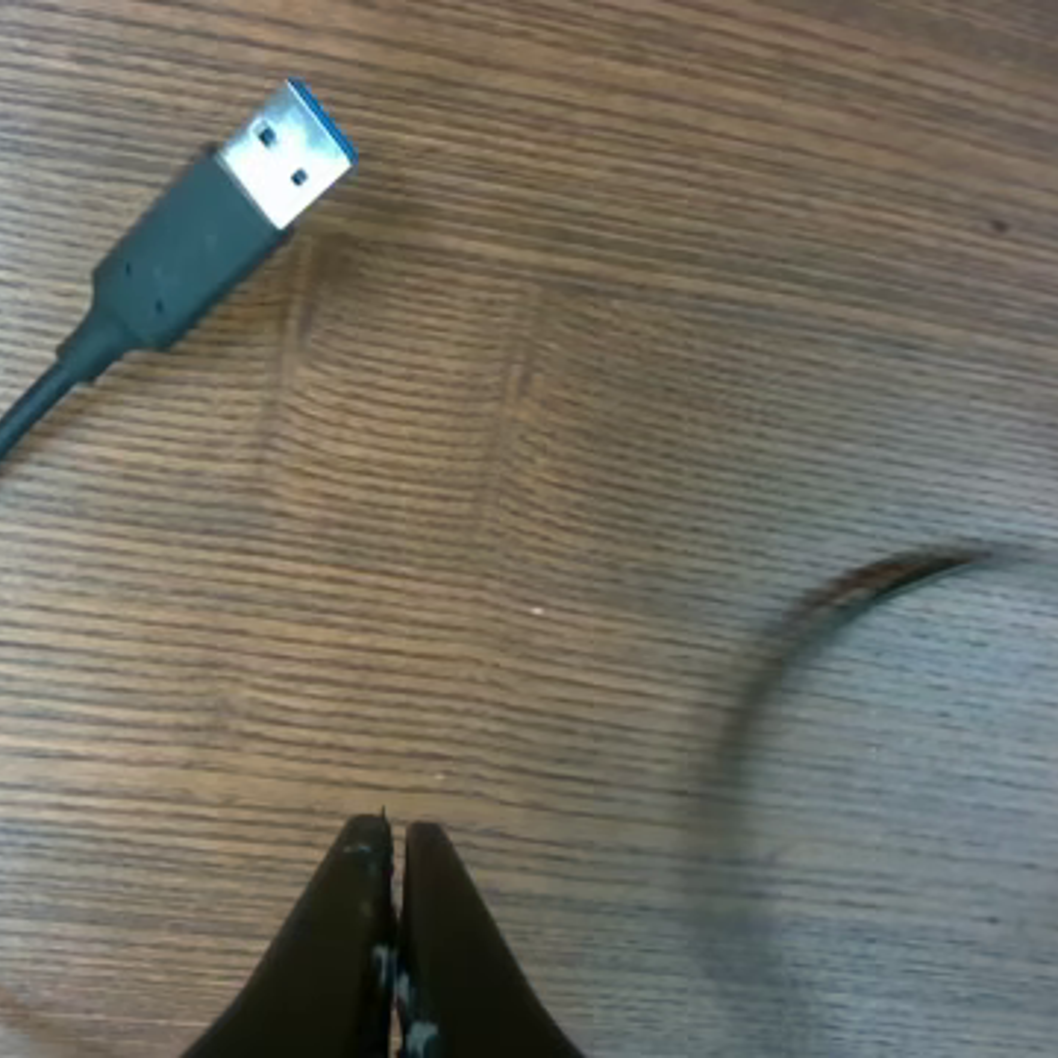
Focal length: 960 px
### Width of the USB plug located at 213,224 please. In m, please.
0.015 m, roughly.

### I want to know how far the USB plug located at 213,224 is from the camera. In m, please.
About 0.124 m.

